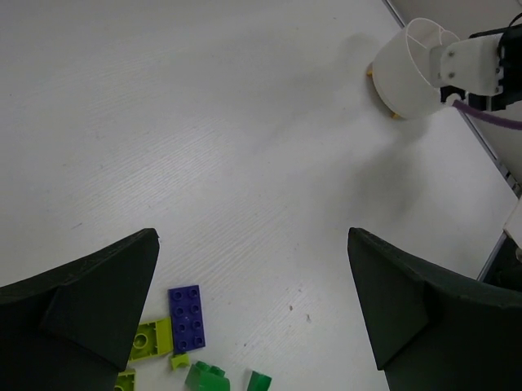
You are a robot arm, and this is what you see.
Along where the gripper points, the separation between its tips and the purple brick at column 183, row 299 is 5 cm.
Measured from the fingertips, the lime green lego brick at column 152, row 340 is 21 cm away.
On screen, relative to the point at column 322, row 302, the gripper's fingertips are higher.
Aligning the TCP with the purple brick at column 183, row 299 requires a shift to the left.
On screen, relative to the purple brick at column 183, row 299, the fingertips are higher.
